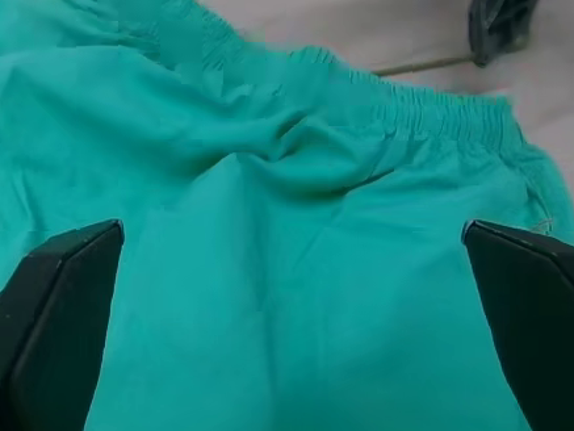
**Question:** What's the range from the camera to pixel x=389, y=192 (cm)?
**Answer:** approximately 23.4 centimetres

**Question:** Looking at this photo, is pixel x=512, y=233 farther from the camera than pixel x=323, y=26? Answer yes or no.
**Answer:** no

**Question:** distance from camera to pixel x=325, y=413 (cm)?
**Answer:** approximately 17.1 centimetres

**Question:** Determine whether pixel x=308, y=408 is located at a distance greater than 10 centimetres from the camera. Answer yes or no.
**Answer:** yes

**Question:** What's the depth of pixel x=497, y=230 in this frame (cm)?
**Answer:** approximately 9.9 centimetres

**Question:** Now find how far pixel x=323, y=26 is from pixel x=308, y=408. Use cm.
**Answer:** approximately 24.5 centimetres

